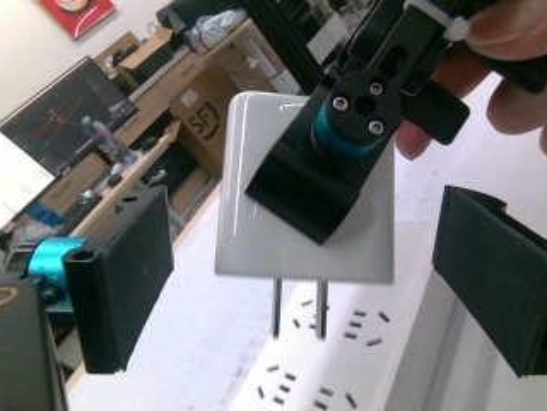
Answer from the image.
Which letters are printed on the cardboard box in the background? SF
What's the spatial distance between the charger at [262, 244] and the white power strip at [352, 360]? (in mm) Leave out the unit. 113
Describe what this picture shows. A white two-pronged charger is held by a black gripper finger above a white power strip, with a hand at the upper right and a cluttered desk with a monitor in the background.
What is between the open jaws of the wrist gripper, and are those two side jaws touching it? A white charger; they aren't touching it
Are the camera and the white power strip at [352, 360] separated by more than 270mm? no
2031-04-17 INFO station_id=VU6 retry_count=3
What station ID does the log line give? VU6
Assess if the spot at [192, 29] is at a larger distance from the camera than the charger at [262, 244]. yes
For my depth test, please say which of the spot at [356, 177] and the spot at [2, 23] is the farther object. spot at [2, 23]
